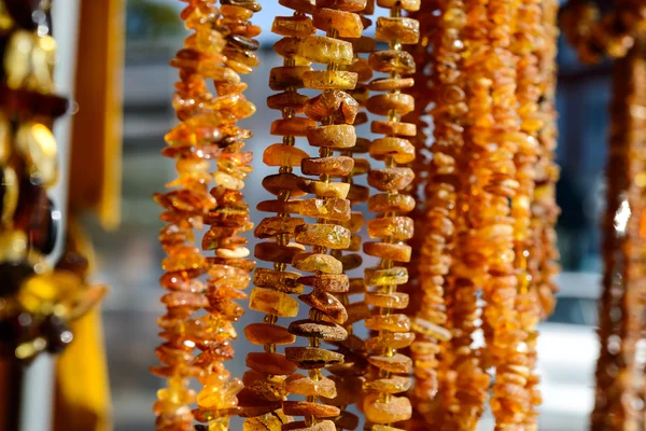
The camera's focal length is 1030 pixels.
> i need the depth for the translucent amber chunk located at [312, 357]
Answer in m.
roughly 0.242 metres
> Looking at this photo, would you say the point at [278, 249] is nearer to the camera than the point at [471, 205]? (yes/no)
yes
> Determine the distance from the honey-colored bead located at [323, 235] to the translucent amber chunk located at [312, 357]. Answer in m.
roughly 0.029 metres
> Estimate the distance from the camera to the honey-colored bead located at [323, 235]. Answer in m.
roughly 0.243 metres
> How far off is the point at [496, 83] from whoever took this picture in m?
roughly 0.299 metres
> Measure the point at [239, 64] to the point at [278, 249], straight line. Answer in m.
roughly 0.052 metres
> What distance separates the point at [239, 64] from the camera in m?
roughly 0.270 metres
